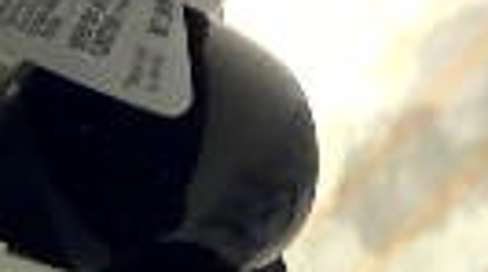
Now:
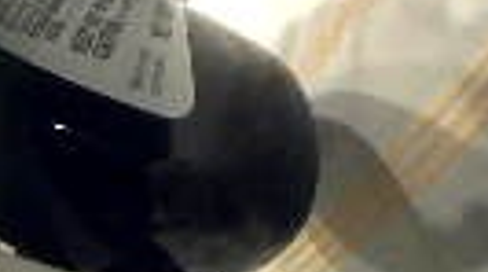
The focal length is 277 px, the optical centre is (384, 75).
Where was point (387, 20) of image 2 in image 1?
[413, 160]
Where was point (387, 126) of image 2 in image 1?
[413, 211]
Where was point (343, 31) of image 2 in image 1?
[389, 160]
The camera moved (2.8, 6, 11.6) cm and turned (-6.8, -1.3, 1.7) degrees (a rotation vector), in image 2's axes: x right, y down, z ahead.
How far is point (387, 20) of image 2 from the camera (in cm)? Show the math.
Same point in image 1: (413, 160)
Lens distortion: small
With the camera's turn undone = (413, 160) rotated by (6.8, 1.3, -1.7) degrees = (420, 124)
Disparity in y = 124 - 20 = 104 px
Pixels from centre = 124 - 75 = 49 px
Depth = (focal length * move down - pixels from centre * move ahead) / disparity = (277 * 6 - 49 * 11.6) / 104 = (1662 - 568.4) / 104 = 1093.6 / 104 = 10.5 cm
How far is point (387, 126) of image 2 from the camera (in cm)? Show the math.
Same point in image 1: (413, 211)
Lens distortion: too large to triangulate
Depth by eye: about 8.4 cm
